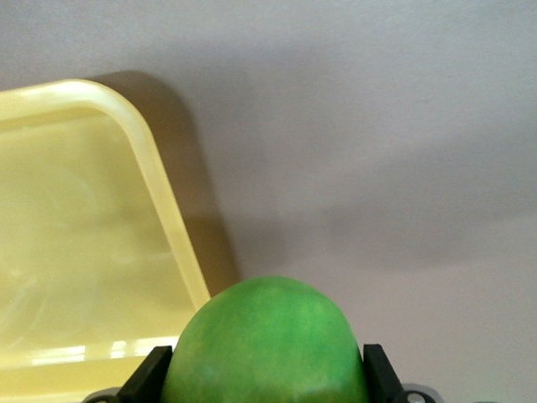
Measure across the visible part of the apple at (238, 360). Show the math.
True size ≈ 7.0 cm
Endpoints: (171, 360), (361, 360)
Apparent size = 361 − 171 = 190 px
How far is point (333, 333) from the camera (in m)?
0.132
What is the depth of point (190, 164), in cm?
24.3
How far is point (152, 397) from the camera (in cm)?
12.7
